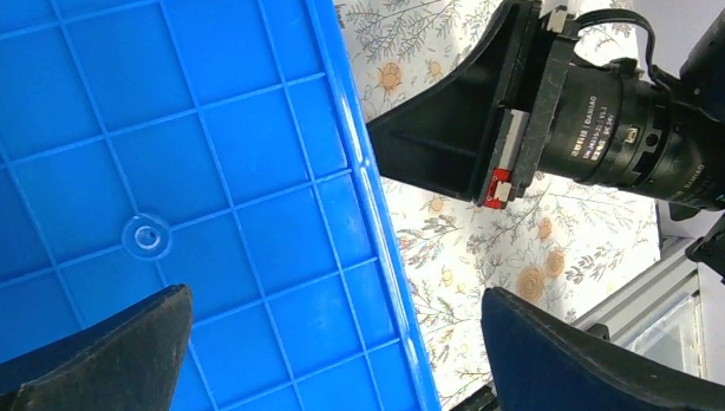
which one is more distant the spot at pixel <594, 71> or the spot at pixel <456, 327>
spot at pixel <456, 327>
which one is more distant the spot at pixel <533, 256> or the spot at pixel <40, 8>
spot at pixel <533, 256>
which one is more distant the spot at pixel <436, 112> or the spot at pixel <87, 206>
spot at pixel <436, 112>
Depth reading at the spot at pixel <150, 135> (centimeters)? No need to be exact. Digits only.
21
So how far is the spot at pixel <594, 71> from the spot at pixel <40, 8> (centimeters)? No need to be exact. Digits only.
25
